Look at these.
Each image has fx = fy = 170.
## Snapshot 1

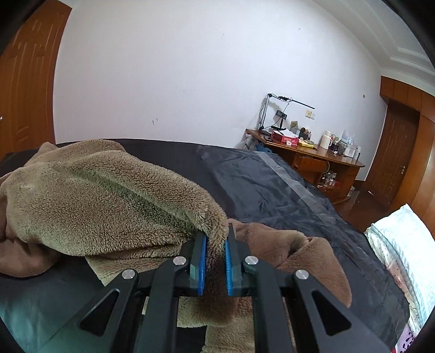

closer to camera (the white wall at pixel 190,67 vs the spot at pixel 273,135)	The white wall at pixel 190,67.
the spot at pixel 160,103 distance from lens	1.27 meters.
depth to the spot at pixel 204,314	0.09 meters.
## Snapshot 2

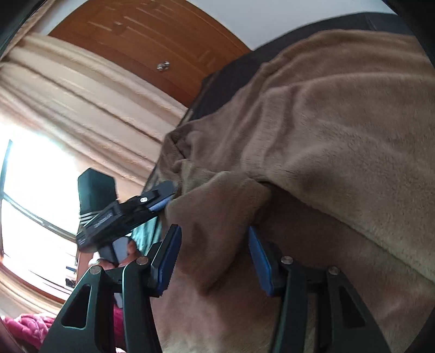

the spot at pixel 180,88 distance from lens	1.05 meters.
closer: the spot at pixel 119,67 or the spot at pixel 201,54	The spot at pixel 119,67.
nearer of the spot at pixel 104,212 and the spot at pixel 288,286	The spot at pixel 288,286.
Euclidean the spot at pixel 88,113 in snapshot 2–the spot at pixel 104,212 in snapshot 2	0.90 meters.
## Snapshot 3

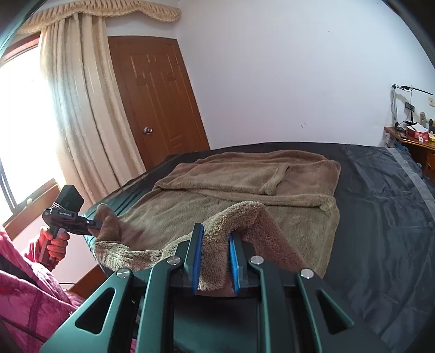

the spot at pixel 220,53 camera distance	1.44 meters.
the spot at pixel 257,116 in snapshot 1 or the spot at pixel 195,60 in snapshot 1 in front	The spot at pixel 195,60 in snapshot 1.
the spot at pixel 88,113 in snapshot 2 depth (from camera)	0.66 meters.
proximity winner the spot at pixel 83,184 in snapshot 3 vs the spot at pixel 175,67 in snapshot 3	The spot at pixel 83,184 in snapshot 3.
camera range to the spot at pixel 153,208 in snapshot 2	0.17 meters.
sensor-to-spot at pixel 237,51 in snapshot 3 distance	1.34 meters.
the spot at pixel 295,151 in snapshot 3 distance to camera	0.45 meters.
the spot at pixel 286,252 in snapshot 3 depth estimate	0.12 meters.
